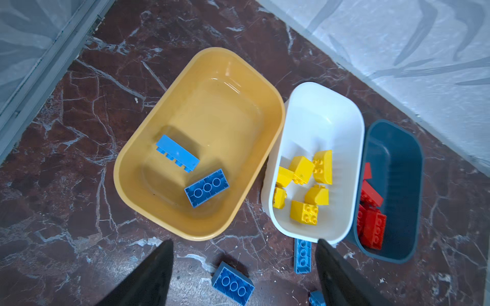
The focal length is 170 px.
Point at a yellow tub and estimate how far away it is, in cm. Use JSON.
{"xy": [238, 87], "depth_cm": 31.5}
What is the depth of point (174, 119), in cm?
28.4
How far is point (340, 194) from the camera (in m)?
0.326
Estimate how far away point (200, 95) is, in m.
0.303
